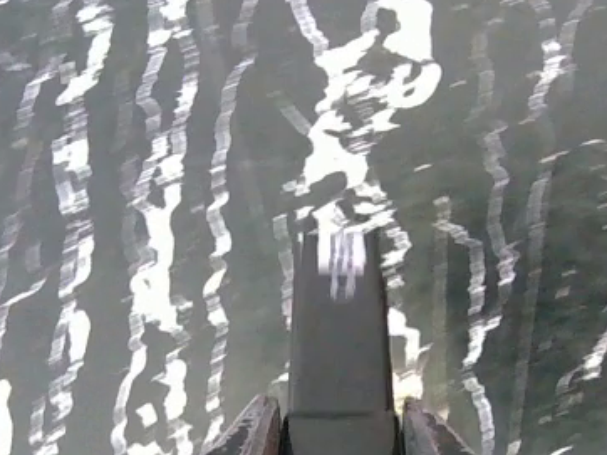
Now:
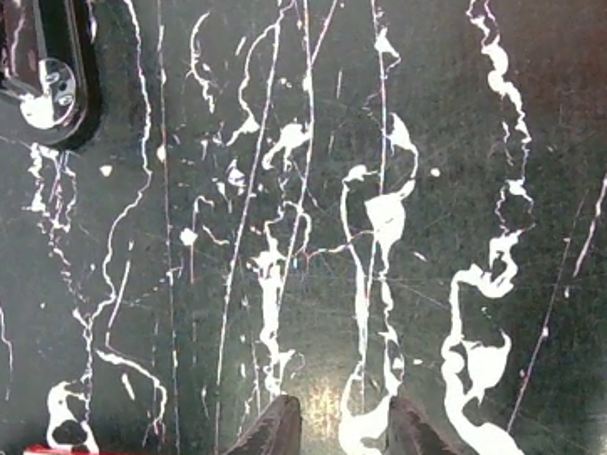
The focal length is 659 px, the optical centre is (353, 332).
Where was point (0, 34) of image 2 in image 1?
out of view
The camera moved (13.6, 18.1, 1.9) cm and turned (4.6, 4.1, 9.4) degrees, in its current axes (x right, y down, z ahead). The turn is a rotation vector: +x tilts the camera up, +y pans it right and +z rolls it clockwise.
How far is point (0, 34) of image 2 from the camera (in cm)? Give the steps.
In image 1: out of view, so can't triangulate
Depth ≈ 22.9 cm
